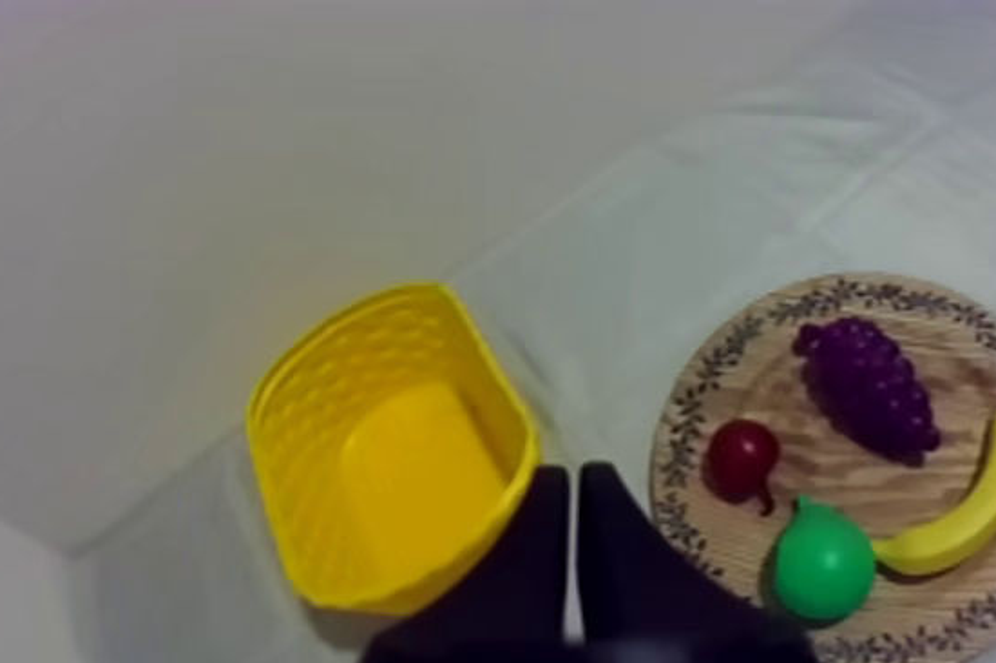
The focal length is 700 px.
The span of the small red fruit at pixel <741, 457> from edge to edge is 49 mm.
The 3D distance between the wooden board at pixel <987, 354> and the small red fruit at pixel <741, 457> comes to 225 mm.
